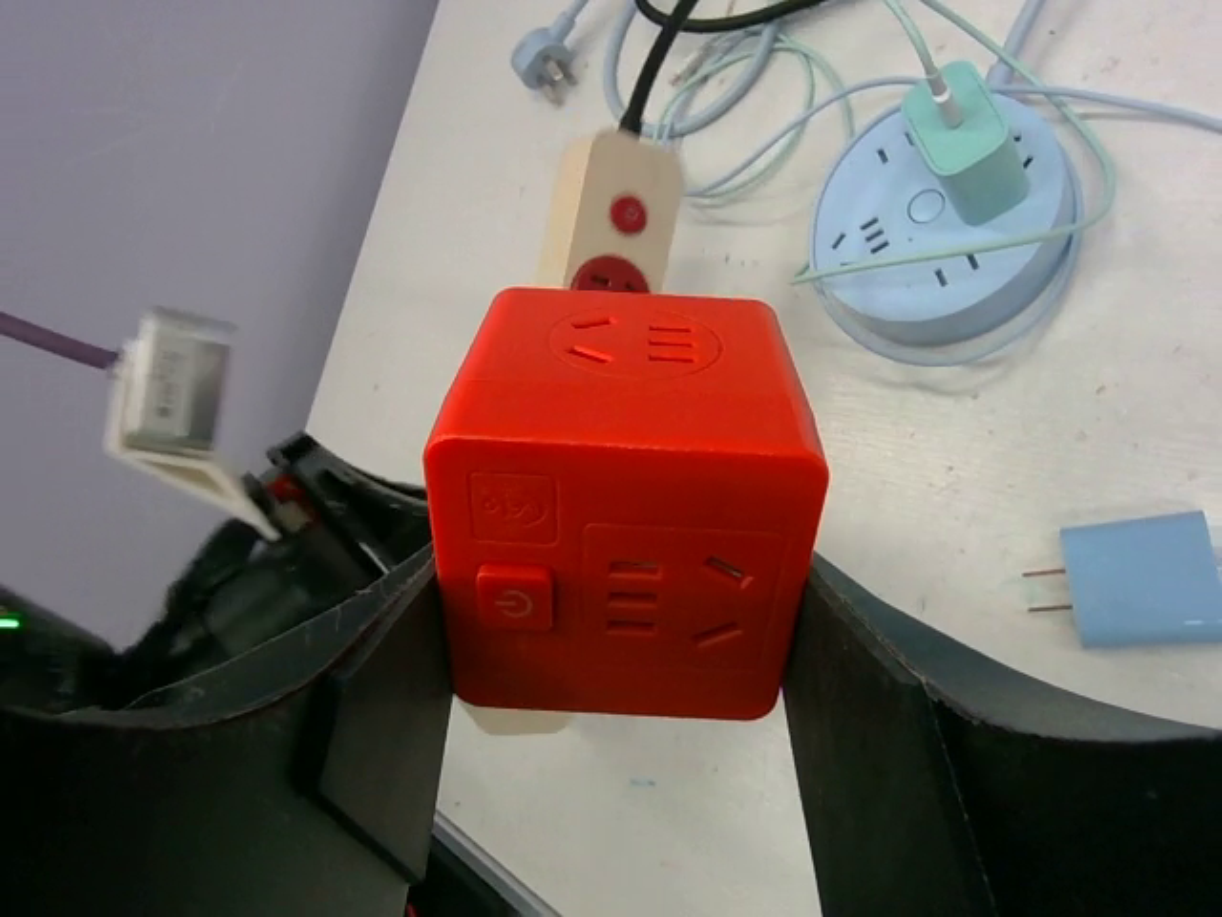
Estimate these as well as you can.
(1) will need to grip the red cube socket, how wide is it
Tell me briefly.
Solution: Somewhere near 0.058 metres.
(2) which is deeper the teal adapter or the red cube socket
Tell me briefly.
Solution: The teal adapter is deeper.
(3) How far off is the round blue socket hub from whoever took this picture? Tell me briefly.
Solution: It's roughly 0.294 metres from the lens.
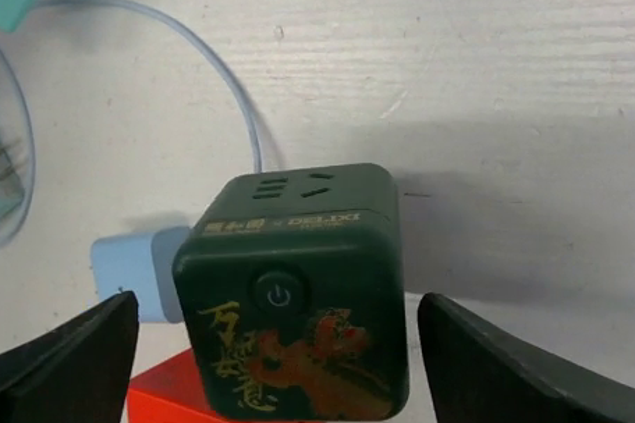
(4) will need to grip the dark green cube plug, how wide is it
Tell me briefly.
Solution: Somewhere near 0.053 metres.
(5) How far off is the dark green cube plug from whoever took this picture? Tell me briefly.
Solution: It's roughly 0.126 metres from the lens.
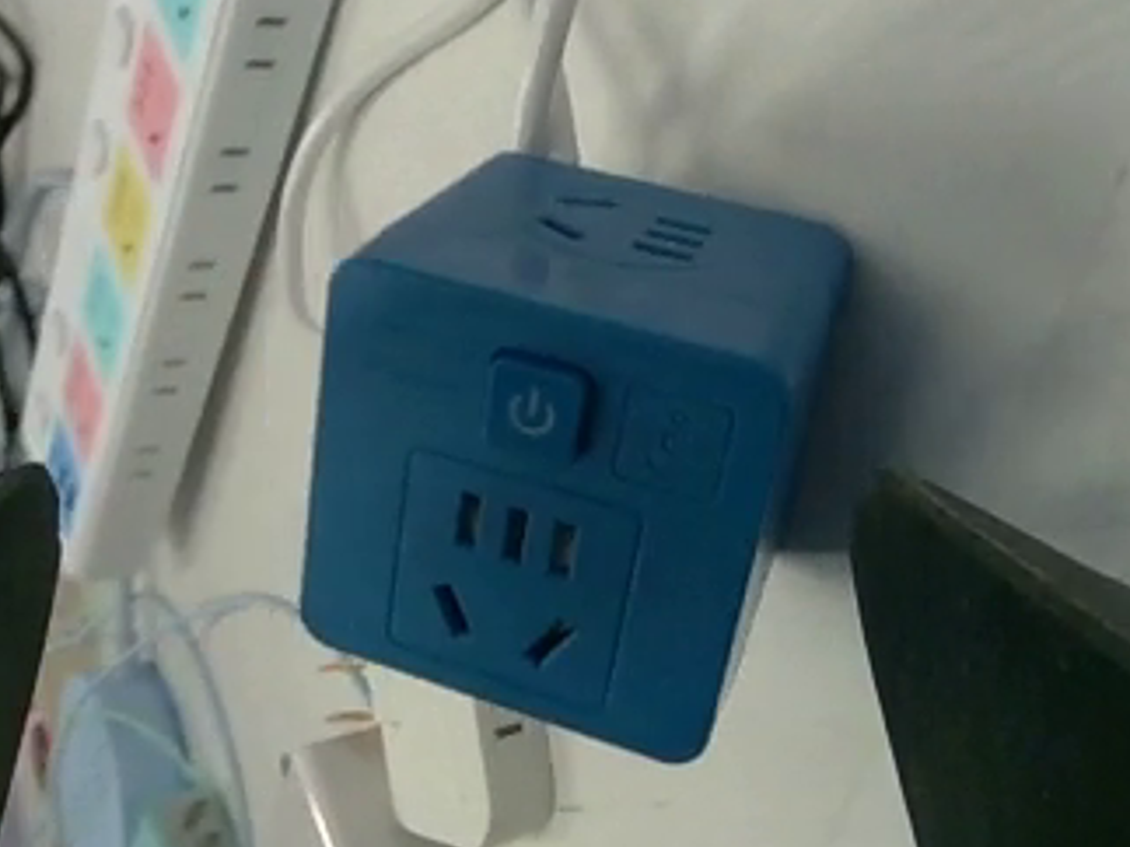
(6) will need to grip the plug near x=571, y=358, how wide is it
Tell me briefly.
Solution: Somewhere near 0.059 metres.
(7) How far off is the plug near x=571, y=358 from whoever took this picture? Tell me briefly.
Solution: It's roughly 0.163 metres from the lens.
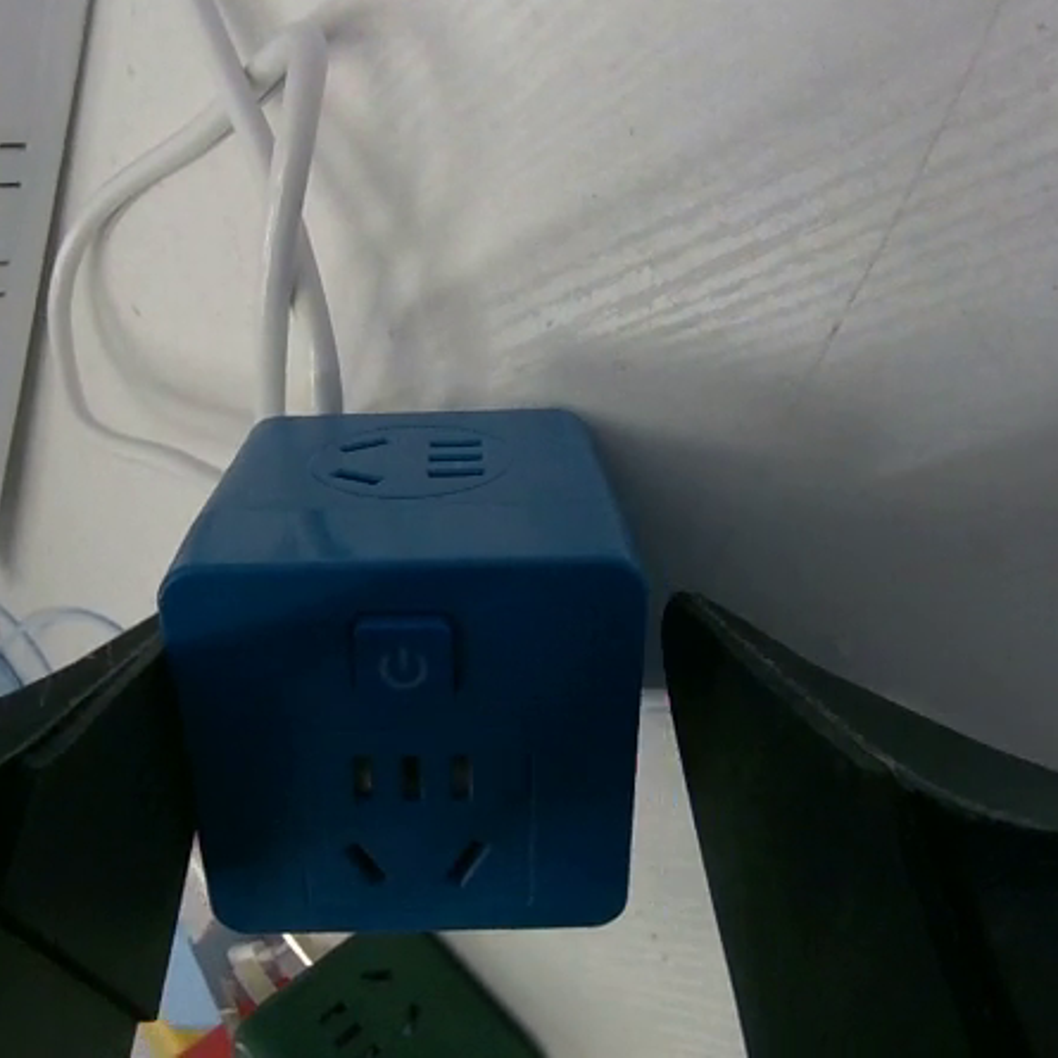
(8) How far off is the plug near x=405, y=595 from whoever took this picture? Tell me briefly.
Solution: It's roughly 0.107 metres from the lens.
